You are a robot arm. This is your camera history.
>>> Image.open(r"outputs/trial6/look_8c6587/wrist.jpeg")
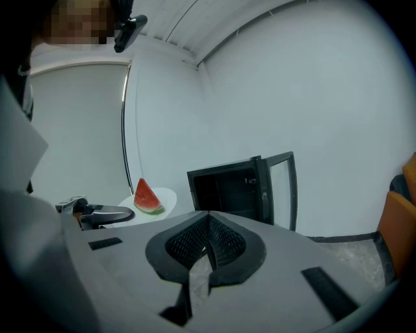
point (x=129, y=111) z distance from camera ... 0.65 m
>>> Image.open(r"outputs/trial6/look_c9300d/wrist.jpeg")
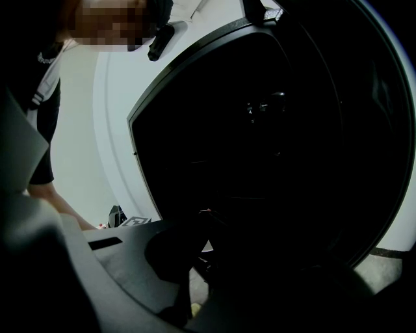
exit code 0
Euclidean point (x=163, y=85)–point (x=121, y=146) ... 0.60 m
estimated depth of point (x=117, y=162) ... 0.48 m
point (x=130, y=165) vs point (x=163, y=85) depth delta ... 0.41 m
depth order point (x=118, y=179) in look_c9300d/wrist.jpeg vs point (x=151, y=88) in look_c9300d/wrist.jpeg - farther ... Point (x=118, y=179) in look_c9300d/wrist.jpeg
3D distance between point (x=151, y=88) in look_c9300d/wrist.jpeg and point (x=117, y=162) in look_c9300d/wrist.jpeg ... 0.59 m
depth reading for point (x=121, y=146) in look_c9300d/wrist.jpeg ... 0.49 m
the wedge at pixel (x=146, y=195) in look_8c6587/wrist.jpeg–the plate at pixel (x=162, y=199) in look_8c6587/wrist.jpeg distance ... 0.05 m
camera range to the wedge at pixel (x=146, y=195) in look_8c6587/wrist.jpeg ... 0.17 m
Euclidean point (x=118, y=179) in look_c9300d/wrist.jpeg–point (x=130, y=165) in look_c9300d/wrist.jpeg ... 0.12 m
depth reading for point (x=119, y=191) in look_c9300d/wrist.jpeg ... 0.49 m
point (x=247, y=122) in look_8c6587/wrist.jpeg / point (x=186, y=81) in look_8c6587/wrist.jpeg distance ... 1.01 m
